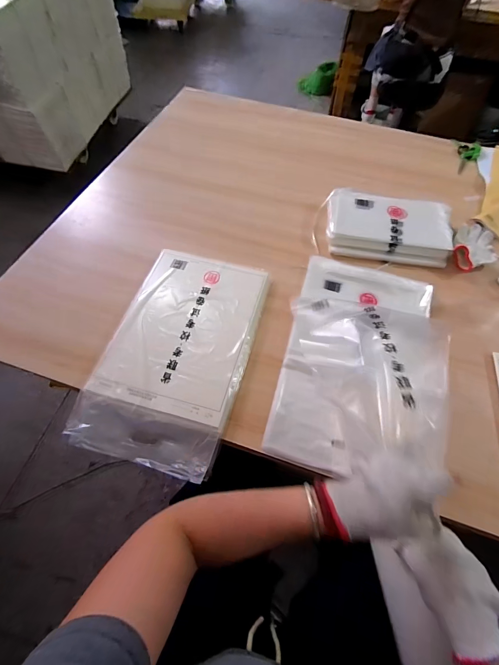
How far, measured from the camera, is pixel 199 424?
0.580 meters

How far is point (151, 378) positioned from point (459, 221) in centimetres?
93.5

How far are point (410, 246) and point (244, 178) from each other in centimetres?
54.4

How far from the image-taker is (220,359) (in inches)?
25.69

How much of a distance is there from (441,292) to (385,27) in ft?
6.769

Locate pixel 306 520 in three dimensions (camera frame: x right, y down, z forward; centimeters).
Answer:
(6.1, 20.2, 34.8)

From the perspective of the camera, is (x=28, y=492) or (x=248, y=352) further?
(x=28, y=492)

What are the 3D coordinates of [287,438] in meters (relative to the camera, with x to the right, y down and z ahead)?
(0.068, 0.191, 0.581)

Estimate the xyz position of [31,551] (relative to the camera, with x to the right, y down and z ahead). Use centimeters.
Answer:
(-78.2, 78.5, 115.9)

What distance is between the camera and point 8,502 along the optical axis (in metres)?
1.297

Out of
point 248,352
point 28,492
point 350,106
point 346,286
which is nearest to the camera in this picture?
point 248,352

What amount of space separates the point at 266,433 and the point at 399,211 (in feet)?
2.189

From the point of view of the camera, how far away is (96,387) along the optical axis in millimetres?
603

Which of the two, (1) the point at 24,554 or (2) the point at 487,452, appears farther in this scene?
(1) the point at 24,554

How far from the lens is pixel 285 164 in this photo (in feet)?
3.501

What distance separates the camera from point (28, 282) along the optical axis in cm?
76.8

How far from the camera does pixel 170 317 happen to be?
27.49 inches

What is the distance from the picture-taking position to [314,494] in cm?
36.7

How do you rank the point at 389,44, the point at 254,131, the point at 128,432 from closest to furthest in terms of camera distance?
the point at 128,432 < the point at 254,131 < the point at 389,44

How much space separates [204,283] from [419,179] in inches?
32.39

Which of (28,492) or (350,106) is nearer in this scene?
(28,492)

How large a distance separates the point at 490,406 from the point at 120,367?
0.722m

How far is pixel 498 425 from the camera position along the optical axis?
60.8 centimetres
